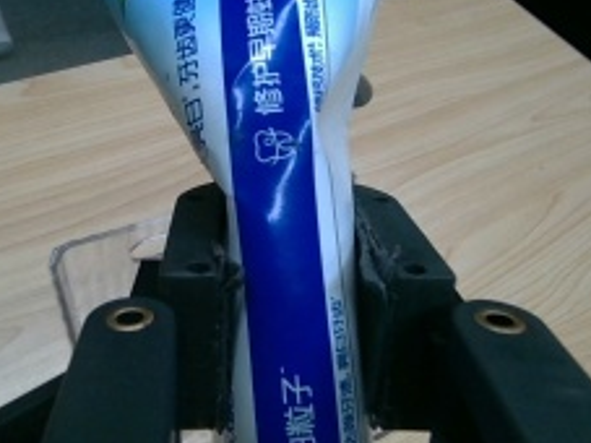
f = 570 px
What is the depth value of point (576, 181)? I need it in inches. Reply in plain English.

It's about 17.2 inches away.

Estimate the distance that separates point (248, 63) and point (399, 188). I need it in inches. Reply in plain English.

Around 12.3 inches, point to point.

Which is nearer to the camera, would you say: point (399, 188) or point (253, 29)? Reply in plain English.

Point (253, 29), by the look of it.

how far past point (14, 324) is point (55, 53), depth-wise
I need it in inches. Reply in plain English.

Point (55, 53) is farther by 39.0 inches.

Which is further into the scene, point (566, 308) or point (248, 63)? Reply in plain English.

Looks like point (566, 308).

How far is point (14, 324) located from point (566, 308)? I need it in inches. Reply in plain English.

Estimated: 12.5 inches.

